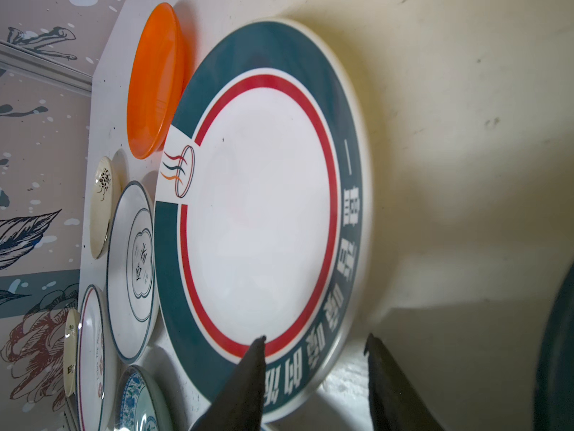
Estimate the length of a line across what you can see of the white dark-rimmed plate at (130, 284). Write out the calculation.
True size ≈ 18.3 cm
Opposite edges: (124, 188), (137, 359)
Apparent size = √((137 - 124)² + (359 - 188)²) = 171 px
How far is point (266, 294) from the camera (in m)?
0.137
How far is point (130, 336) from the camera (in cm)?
27.8
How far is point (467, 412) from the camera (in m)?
0.080
